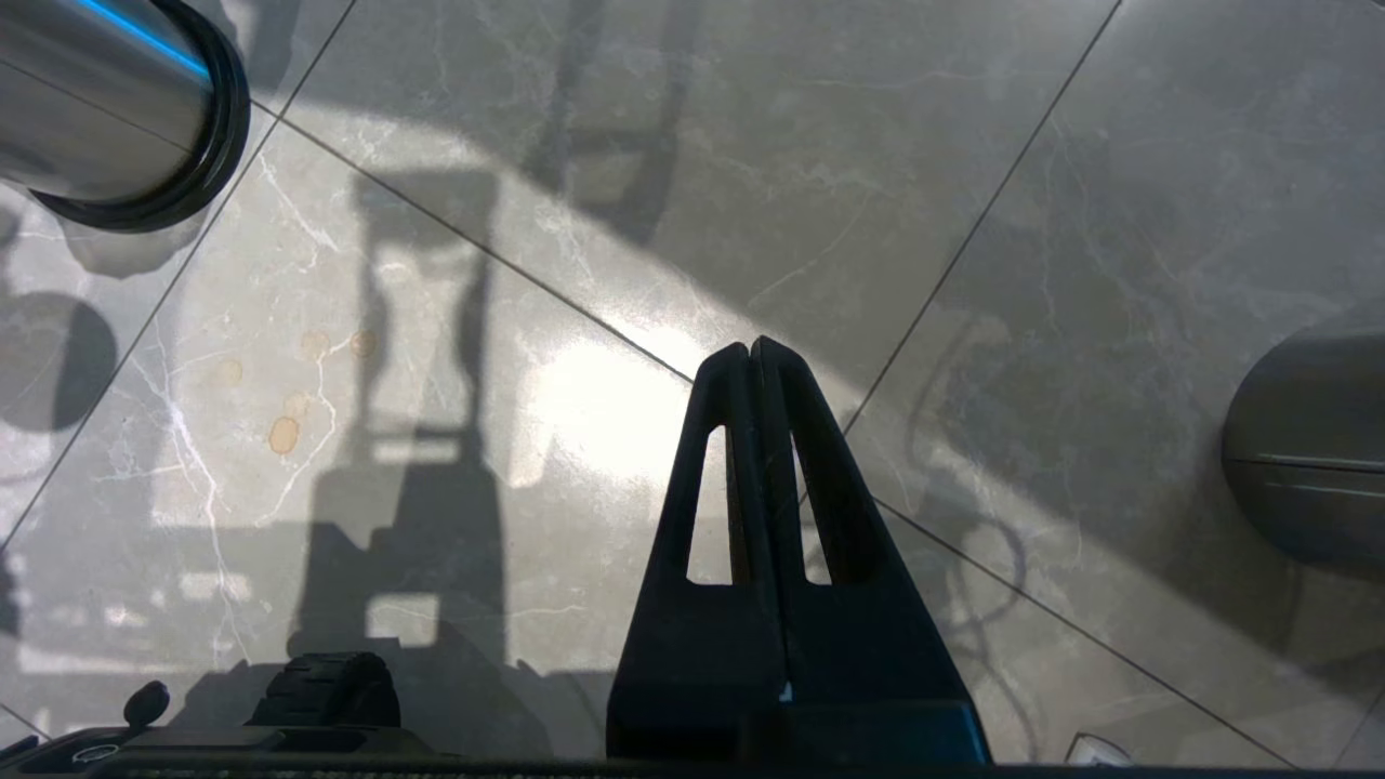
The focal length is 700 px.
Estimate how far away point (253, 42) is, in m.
0.641
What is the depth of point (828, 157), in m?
0.615
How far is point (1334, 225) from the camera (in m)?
0.593
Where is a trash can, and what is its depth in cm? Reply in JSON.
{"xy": [1305, 418], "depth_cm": 51.7}
